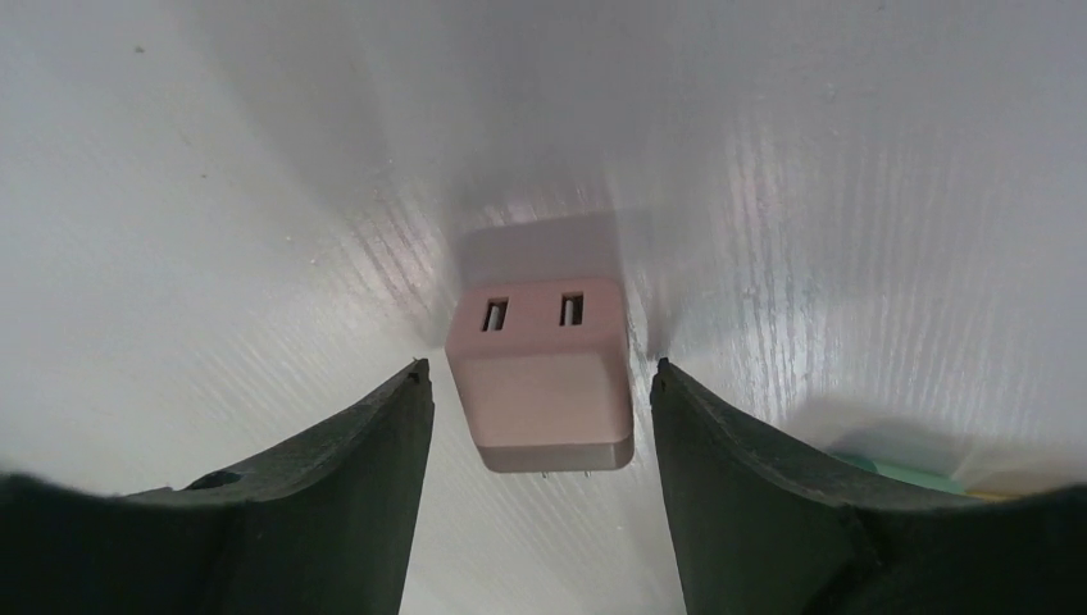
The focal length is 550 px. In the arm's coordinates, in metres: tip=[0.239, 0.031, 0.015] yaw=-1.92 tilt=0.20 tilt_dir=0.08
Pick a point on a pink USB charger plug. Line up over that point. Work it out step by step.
Pink USB charger plug: at (545, 391)
Going straight down, the gripper lands at: (542, 370)
Gap right in the image: about 0.003 m
Gap up in the image: about 0.013 m, ignoring height (the point only appears below the landing spot because of the viewpoint)
Image right, in the arm's axes = (cos(yaw), sin(yaw)) = (cos(-1.92), sin(-1.92)) = (-0.342, -0.940)
Image up, in the arm's axes = (-sin(yaw), cos(yaw)) = (0.940, -0.342)
Move = gap right * image right + gap up * image up = 0.003 * (-0.342, -0.940) + 0.013 * (0.940, -0.342) = (0.011, -0.007) m
Goal = tip + move = (0.239, 0.031) + (0.011, -0.007) = (0.250, 0.024) m
Length of the move = sqrt(0.011^2 + (-0.007)^2) = 0.013 m
Already lined up (within 0.02 m)? 0.013 < 0.02, so yes
